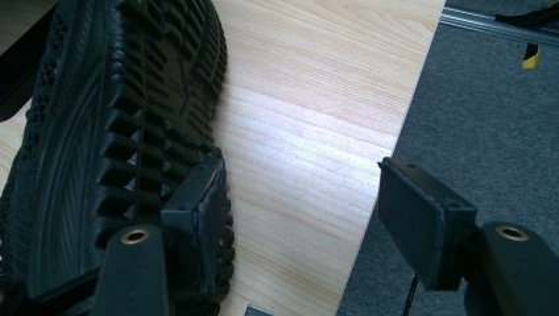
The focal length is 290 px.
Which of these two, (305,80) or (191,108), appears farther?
(305,80)

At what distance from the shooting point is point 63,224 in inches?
3.40

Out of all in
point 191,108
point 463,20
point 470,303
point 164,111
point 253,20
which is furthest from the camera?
point 463,20

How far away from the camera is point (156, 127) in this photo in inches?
4.65

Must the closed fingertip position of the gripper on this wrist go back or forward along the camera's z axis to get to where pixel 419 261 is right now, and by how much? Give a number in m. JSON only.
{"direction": "back", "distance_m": 0.036}

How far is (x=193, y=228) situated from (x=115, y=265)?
0.68 inches

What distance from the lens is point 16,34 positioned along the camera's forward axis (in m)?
0.253

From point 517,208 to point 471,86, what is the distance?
0.401 meters

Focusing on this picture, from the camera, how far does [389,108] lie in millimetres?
189

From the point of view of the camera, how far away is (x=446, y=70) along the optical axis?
94.7 cm

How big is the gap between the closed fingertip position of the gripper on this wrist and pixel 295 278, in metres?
0.069

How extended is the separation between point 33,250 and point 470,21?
1.305 metres

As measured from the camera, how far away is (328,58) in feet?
0.690

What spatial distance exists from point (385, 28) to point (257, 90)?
11.0 centimetres

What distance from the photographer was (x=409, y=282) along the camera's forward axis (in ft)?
2.312

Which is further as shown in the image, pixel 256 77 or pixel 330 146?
pixel 256 77

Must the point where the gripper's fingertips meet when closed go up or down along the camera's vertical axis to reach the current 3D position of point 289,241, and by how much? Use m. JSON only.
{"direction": "down", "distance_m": 0.040}

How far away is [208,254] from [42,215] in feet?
0.201

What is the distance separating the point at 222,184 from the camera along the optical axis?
0.092 metres

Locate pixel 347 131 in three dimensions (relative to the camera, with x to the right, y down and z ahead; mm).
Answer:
(44, -17, 184)

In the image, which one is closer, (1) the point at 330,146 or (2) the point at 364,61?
(1) the point at 330,146

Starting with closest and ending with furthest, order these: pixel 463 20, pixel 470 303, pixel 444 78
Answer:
pixel 470 303 → pixel 444 78 → pixel 463 20

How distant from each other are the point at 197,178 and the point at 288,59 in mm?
153

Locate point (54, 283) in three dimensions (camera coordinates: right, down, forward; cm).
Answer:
(-6.6, 3.7, 8.3)

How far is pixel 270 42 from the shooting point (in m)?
0.221

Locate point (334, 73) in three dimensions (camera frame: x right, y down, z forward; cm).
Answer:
(3.9, -6.1, 20.4)

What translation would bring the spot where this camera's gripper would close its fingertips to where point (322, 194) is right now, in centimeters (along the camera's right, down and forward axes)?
(1.7, 1.5, 5.6)
